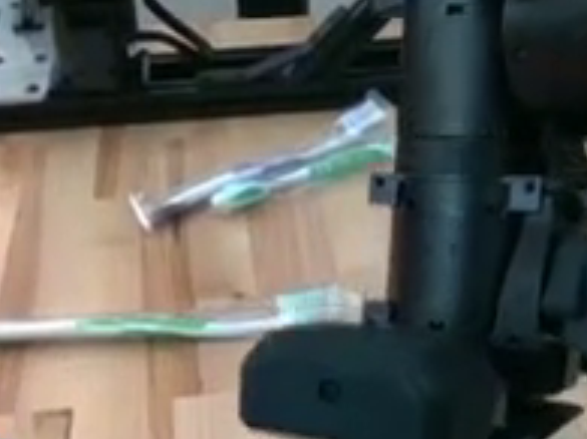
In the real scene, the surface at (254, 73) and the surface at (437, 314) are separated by 0.40 m, point to point.
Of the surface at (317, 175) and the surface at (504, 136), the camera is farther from the surface at (317, 175).
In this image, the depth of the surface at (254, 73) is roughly 0.66 m.
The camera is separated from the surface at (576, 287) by 0.28 m.
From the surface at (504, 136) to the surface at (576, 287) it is 0.05 m.
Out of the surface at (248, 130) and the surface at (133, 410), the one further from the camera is the surface at (248, 130).
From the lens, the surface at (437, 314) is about 0.29 m away.
